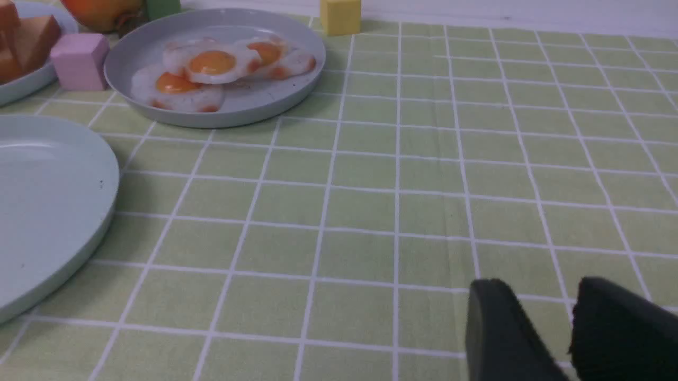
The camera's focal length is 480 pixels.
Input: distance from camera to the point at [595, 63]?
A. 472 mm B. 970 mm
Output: A.
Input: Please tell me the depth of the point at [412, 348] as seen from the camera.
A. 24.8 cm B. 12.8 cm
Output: A.
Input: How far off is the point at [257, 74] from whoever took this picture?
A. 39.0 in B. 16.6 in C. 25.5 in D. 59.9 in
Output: B.
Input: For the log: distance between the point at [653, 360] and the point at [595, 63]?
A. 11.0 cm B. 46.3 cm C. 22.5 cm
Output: B.
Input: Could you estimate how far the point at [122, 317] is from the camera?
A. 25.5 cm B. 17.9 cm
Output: A.
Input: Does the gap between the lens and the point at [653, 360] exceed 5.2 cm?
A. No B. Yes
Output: B.
